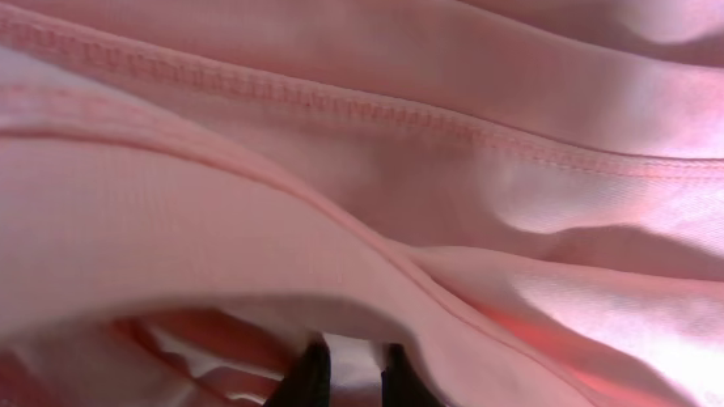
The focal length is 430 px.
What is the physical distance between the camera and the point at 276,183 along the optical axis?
0.083 m

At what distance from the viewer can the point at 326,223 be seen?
0.278ft

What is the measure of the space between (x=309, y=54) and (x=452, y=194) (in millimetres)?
39

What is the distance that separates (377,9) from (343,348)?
2.64 inches

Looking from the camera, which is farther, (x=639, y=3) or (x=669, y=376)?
(x=669, y=376)

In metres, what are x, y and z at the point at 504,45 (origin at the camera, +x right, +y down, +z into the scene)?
(0.026, -0.029, 0.080)

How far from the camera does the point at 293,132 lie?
82 mm

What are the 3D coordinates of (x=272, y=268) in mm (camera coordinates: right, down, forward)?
(-17, 13, 82)

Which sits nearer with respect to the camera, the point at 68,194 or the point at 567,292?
the point at 68,194

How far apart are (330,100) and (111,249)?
4.9 centimetres

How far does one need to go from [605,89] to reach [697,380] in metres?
0.079

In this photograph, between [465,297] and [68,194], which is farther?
[465,297]

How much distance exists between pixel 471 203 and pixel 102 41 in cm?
7.5

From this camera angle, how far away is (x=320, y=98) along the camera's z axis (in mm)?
80

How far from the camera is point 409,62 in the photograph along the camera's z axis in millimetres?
80

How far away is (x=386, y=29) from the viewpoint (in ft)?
0.253

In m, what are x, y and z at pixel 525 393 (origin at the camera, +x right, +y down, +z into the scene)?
(0.040, 0.046, 0.102)

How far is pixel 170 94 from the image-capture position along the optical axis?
7.7cm

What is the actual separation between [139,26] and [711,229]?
0.121 m

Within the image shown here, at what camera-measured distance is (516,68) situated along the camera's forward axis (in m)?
0.082

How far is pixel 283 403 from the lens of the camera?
0.065m
